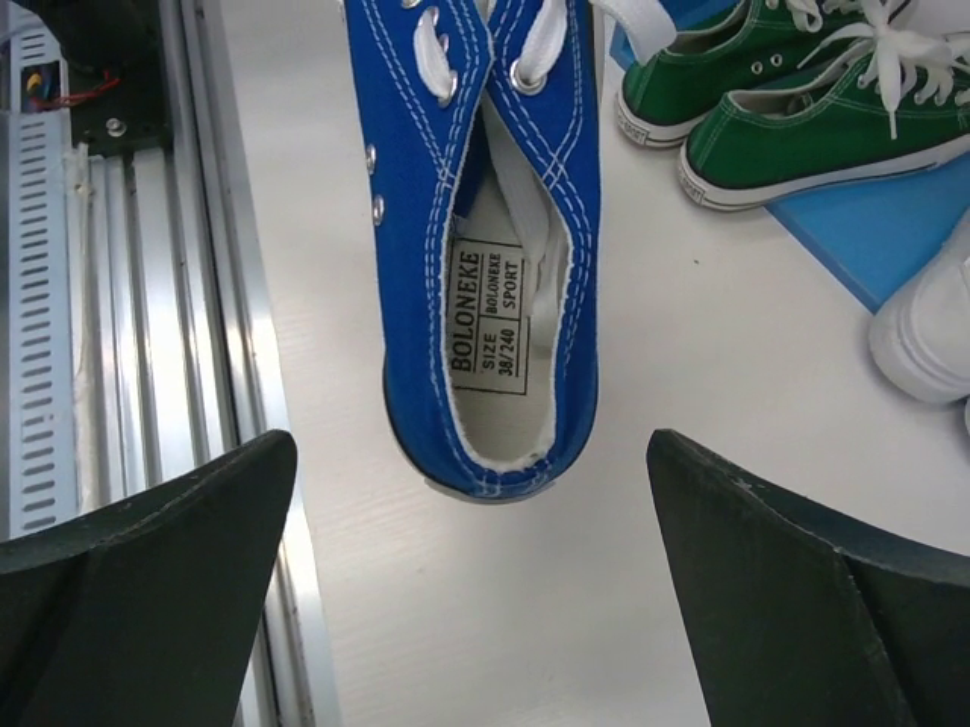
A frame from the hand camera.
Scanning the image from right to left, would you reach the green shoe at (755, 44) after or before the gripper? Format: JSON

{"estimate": "before"}

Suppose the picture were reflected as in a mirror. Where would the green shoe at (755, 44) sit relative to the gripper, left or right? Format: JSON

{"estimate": "left"}

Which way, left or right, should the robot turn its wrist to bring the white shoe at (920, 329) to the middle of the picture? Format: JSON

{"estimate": "right"}

